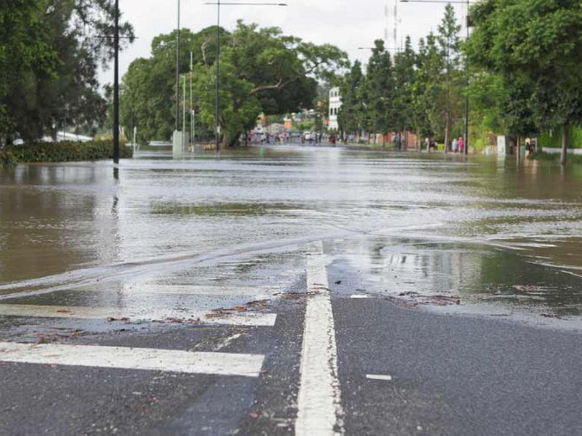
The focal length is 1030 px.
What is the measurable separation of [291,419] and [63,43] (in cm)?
4776

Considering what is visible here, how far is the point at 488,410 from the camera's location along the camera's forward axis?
505 cm

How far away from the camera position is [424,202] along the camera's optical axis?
21.1m

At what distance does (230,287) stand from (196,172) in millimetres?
27758

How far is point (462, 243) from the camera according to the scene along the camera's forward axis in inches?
517

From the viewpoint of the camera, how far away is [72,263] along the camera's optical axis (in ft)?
35.9

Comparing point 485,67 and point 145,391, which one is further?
point 485,67

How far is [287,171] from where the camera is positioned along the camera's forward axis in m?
39.1

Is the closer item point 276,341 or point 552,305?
point 276,341

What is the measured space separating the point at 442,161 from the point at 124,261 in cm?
4701

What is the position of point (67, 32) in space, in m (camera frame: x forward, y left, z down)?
(51.69, 11.12, -9.24)

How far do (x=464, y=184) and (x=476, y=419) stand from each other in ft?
81.9

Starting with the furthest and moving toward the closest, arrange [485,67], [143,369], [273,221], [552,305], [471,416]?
[485,67]
[273,221]
[552,305]
[143,369]
[471,416]

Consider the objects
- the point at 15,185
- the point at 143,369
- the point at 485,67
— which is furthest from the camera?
the point at 485,67

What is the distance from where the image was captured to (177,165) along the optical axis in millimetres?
44915

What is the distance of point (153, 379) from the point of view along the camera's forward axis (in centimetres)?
563

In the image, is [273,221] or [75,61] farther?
[75,61]

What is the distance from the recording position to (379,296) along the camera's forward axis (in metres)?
8.71

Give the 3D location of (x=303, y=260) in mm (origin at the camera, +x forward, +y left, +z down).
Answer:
(11249, -139, 463)

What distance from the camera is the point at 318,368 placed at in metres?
5.89

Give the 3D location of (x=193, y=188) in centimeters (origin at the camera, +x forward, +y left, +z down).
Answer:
(2560, 242, -73)

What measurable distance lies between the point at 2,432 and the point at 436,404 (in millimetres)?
2084

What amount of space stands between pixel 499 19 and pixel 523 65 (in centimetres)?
204
